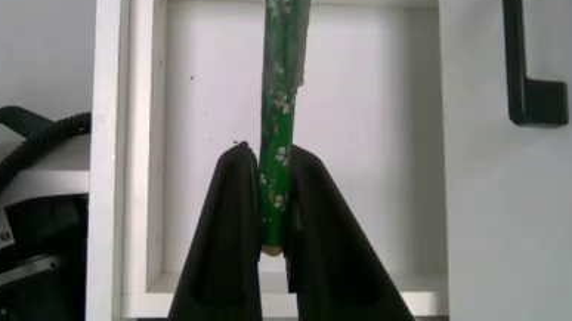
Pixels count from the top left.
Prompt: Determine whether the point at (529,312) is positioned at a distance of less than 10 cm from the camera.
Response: No.

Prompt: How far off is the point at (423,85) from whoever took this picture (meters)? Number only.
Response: 0.510

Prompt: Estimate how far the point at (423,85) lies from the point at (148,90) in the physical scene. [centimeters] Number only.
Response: 28.9

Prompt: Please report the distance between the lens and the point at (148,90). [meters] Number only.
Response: 0.357

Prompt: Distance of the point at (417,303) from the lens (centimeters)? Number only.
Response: 35.8

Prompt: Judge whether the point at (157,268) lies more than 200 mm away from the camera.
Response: Yes.

